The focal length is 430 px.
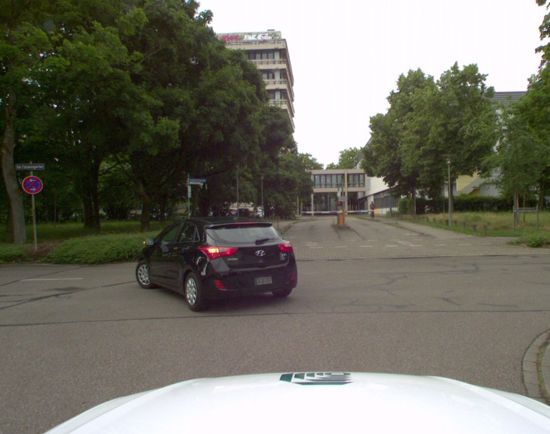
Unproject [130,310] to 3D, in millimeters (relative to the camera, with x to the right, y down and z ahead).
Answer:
(-2303, 1498, 7262)

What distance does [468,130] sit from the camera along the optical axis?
30.2m

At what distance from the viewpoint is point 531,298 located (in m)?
6.95

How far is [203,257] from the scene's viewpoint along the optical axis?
669 centimetres

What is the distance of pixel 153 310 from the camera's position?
7168 millimetres

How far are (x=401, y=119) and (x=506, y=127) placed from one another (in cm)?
1598

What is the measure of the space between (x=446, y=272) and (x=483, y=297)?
3.00 m

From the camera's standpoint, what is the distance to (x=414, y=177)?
38.4m

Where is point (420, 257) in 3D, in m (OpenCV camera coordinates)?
(4.82, 1.32, 13.90)

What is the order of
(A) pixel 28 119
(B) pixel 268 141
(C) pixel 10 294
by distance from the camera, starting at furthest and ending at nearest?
(B) pixel 268 141, (A) pixel 28 119, (C) pixel 10 294

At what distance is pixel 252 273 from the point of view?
6.66 m

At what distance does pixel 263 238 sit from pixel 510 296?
170 inches

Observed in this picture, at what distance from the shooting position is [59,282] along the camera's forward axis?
35.6ft

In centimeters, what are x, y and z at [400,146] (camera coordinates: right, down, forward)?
(998, -548, 3312)

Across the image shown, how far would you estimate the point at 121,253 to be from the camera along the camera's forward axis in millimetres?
14877

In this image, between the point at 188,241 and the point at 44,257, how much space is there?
9948 mm

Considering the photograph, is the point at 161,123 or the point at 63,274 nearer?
the point at 63,274

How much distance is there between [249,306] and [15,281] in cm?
753

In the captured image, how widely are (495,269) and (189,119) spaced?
14.0m

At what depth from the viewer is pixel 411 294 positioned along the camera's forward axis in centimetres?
752

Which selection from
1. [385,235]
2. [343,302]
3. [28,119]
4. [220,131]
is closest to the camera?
[343,302]

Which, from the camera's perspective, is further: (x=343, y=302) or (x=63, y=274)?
(x=63, y=274)
